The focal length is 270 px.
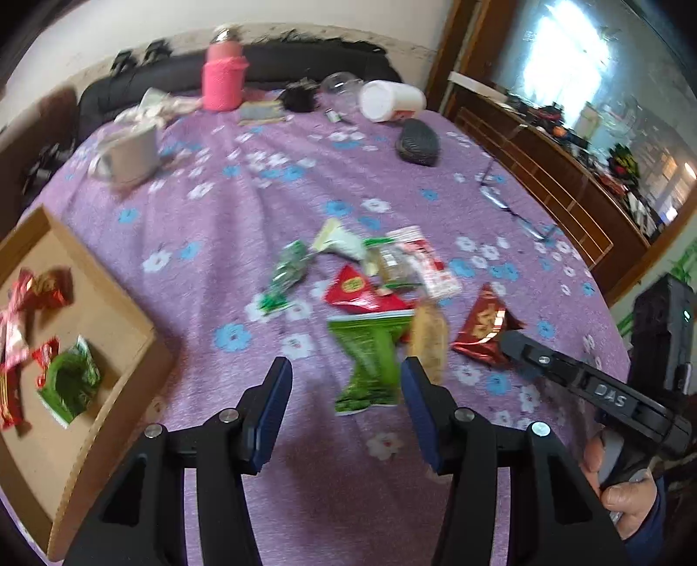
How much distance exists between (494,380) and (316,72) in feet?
4.955

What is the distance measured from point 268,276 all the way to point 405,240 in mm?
122

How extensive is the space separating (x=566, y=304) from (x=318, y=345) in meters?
0.305

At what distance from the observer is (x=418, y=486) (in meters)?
0.126

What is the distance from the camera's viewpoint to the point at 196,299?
17.0 centimetres

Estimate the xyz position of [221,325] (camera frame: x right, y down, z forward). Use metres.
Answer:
(-0.084, 0.022, 0.164)

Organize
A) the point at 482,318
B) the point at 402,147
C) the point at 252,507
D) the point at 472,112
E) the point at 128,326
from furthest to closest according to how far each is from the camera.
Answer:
1. the point at 472,112
2. the point at 402,147
3. the point at 482,318
4. the point at 128,326
5. the point at 252,507

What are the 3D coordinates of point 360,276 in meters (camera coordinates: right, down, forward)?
(0.010, -0.011, 0.191)

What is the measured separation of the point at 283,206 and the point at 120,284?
166mm

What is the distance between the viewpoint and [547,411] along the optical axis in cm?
16.7

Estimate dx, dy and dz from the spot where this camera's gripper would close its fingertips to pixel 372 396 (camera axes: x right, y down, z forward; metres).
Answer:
(0.015, 0.025, 0.014)

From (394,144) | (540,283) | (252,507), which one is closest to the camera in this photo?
(252,507)

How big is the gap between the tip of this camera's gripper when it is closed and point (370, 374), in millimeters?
23

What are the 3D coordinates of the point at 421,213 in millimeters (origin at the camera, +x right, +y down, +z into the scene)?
(82, -87, 278)

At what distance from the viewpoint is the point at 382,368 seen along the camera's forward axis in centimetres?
14.4

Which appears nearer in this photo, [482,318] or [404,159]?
[482,318]

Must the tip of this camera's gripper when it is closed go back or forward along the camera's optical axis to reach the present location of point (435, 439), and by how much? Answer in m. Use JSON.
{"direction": "back", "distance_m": 0.065}

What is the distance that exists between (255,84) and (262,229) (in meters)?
1.310

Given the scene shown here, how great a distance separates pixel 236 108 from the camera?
0.394 metres

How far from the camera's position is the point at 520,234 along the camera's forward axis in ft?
1.026

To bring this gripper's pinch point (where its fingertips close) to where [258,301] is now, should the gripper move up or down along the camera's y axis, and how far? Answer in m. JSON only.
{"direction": "up", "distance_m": 0.028}

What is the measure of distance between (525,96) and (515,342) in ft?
4.830

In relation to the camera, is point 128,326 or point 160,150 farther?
point 160,150

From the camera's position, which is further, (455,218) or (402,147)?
(402,147)

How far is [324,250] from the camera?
0.216 m

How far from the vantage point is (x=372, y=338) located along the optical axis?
0.499 ft

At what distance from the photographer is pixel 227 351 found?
155 millimetres
